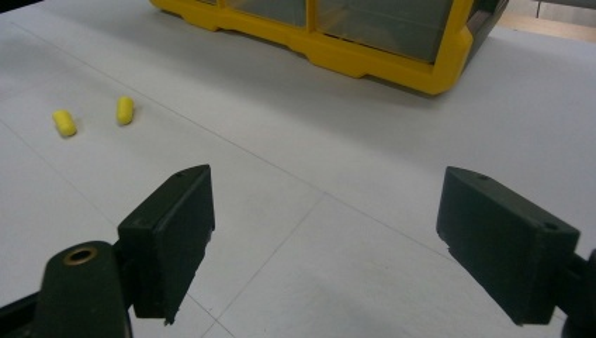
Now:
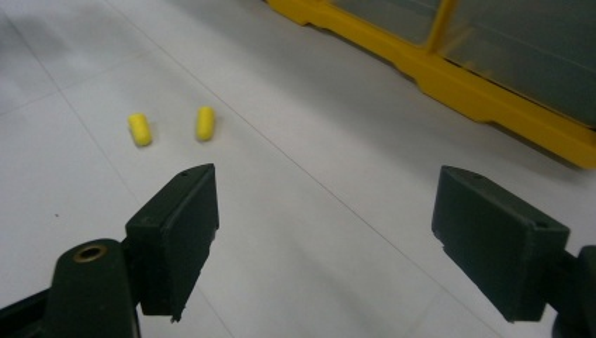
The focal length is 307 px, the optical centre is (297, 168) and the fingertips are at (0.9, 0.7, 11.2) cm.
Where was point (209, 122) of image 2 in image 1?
[128, 108]
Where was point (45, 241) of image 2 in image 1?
out of view
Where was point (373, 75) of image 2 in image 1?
[273, 58]
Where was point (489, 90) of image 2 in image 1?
[359, 50]
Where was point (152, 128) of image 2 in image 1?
[77, 122]
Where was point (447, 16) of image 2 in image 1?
[315, 0]
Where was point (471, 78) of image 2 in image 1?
[346, 44]
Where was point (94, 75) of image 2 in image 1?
[21, 91]
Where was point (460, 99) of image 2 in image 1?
[341, 62]
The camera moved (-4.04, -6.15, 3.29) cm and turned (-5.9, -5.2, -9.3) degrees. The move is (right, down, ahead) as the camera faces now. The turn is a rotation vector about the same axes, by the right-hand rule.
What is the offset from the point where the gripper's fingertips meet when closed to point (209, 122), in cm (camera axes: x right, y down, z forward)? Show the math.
Match in image 1: (128, 108)
Lens distortion: small
With the camera's turn undone = (128, 108) rotated by (5.9, 5.2, 9.3) degrees = (172, 54)
Parallax in y = 54 - 122 = -68 px
Pixels from centre = 54 - 168 = -114 px
Depth = (focal length * move down - pixels from centre * move ahead) / parallax = (307 * (-6.15) - (-114) * 3.29) / (-68) = (-1888.05 - (-375.06)) / (-68) = -1512.99 / (-68) = 22.2 cm
Right of the camera = (x - centre x) * depth / focal length = (209 - 297) * 22.2 / 307 = -6.4 cm
Down from the camera = (y - centre y) * depth / focal length = (122 - 168) * 22.2 / 307 = -3.3 cm
From the fingertips = (right, down, depth) - fingertips = (-6.4, -3.3, 22.2) - (0.9, 0.7, 11.2) = (-7.3, -4.0, 11.0) cm
Between the fingers? no
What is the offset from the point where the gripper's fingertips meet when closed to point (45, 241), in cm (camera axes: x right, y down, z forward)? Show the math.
Match in image 1: out of view, so can't triangulate
Depth ~ 17.5 cm
Right of the camera = (x - centre x) * depth / focal length = (45 - 297) * 17.5 / 307 = -14.4 cm
Down from the camera = (y - centre y) * depth / focal length = (241 - 168) * 17.5 / 307 = 4.2 cm
From the fingertips = (right, down, depth) - fingertips = (-14.4, 4.2, 17.5) - (0.9, 0.7, 11.2) = (-15.3, 3.5, 6.3) cm
Between the fingers? no
